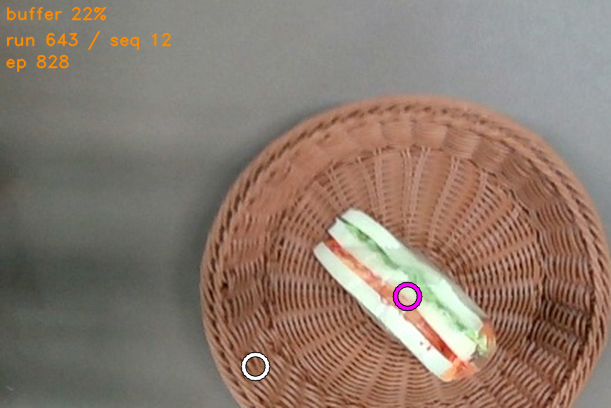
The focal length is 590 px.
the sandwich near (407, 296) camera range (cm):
38.1
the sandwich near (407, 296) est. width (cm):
5.1
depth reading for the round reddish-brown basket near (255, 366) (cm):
45.4
